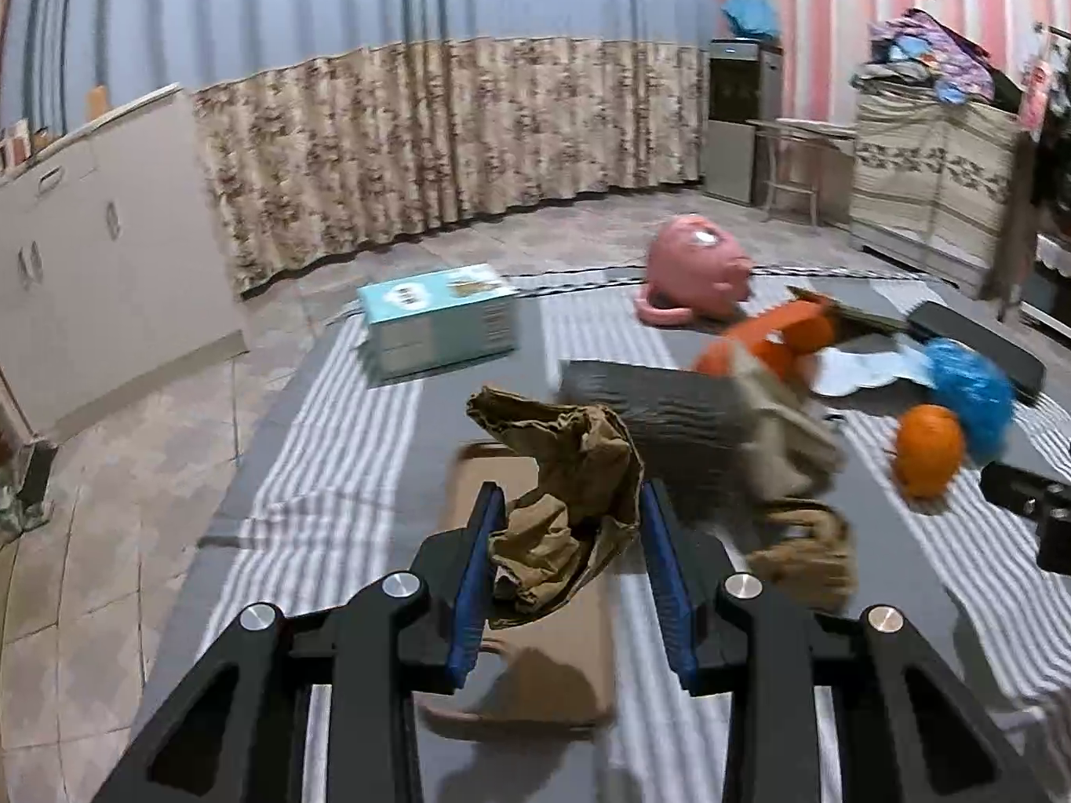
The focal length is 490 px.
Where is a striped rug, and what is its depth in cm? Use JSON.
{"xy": [336, 474], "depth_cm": 24.0}
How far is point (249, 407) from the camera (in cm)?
111.0
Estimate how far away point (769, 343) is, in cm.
32.1
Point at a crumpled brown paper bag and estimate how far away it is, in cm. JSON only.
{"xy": [563, 498], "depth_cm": 12.6}
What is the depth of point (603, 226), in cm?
222.4
